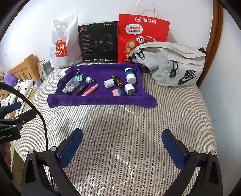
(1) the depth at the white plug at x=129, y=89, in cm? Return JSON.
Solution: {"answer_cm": 31.0}
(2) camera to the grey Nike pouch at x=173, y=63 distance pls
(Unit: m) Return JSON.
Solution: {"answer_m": 0.281}
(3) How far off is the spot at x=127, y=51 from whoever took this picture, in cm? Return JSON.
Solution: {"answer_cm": 39.6}
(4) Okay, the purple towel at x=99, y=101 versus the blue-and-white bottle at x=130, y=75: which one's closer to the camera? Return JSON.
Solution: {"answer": "purple towel"}
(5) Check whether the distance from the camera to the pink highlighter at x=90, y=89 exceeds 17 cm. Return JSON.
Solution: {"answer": true}
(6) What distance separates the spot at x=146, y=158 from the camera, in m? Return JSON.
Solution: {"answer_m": 0.200}
